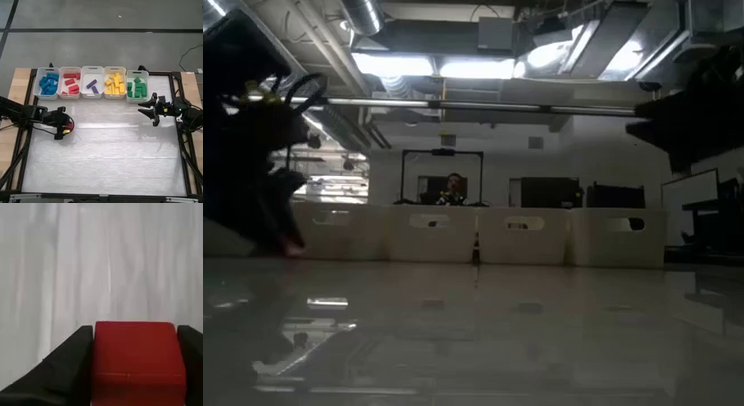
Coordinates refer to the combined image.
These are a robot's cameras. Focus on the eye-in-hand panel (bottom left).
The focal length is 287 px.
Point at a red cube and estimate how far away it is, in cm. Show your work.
Position in the image: (137, 375)
Edge pixels: (93, 378), (185, 378)
Size in the image = 185 - 93 = 92 px
Actual size ≈ 2.8 cm
Distance from the camera = focal length · actual size / size in the image = 287 · 2.8 / 92 = 8.7 cm
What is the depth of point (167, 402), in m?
0.088
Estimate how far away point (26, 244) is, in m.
0.144
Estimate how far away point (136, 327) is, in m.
0.104
